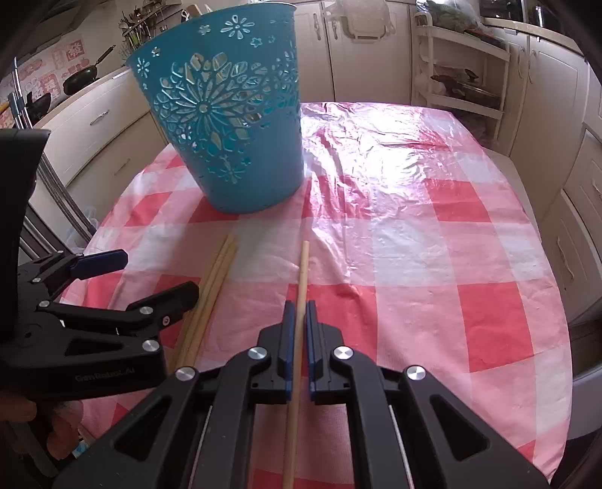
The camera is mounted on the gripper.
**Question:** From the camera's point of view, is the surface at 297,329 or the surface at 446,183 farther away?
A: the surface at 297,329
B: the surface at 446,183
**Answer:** B

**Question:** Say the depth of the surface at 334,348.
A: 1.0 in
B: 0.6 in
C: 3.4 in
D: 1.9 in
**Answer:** C

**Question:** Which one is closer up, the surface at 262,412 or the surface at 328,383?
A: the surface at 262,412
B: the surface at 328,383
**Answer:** B

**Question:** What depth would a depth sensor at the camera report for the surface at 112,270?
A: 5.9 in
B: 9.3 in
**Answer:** A

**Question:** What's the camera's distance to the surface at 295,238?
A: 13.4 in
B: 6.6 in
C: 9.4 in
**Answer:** B

